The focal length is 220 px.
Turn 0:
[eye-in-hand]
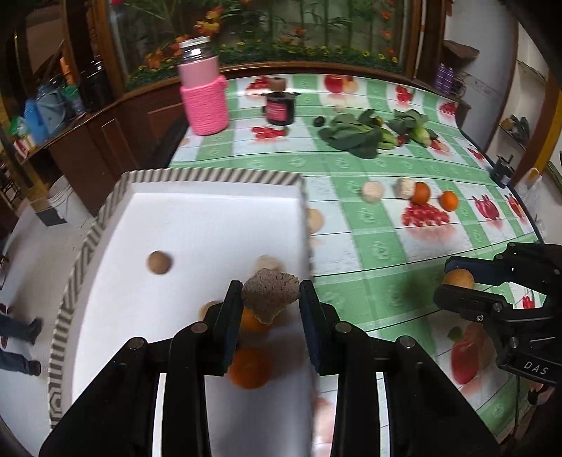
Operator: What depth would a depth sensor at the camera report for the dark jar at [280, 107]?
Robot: 34.6 centimeters
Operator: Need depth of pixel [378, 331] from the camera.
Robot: 16.0 centimeters
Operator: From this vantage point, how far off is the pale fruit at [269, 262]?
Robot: 17.5 centimeters
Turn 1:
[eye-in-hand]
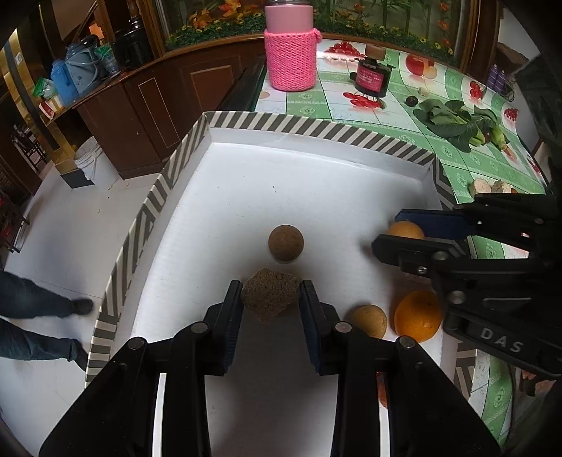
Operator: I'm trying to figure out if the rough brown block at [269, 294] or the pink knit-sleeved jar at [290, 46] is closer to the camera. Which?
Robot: the rough brown block
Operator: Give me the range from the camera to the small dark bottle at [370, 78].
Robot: 25.5 centimeters
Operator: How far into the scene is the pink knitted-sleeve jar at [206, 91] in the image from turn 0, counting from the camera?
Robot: 29.4 centimeters
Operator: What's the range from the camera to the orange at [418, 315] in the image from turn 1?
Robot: 9.5 centimeters
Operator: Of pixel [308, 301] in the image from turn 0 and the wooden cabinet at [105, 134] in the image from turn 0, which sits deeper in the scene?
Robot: the wooden cabinet at [105, 134] in the image from turn 0
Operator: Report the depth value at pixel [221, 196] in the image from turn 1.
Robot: 16.6 centimeters
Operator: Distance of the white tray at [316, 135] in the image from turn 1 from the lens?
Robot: 17.2 centimeters
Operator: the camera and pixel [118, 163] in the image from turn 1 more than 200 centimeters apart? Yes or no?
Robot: no
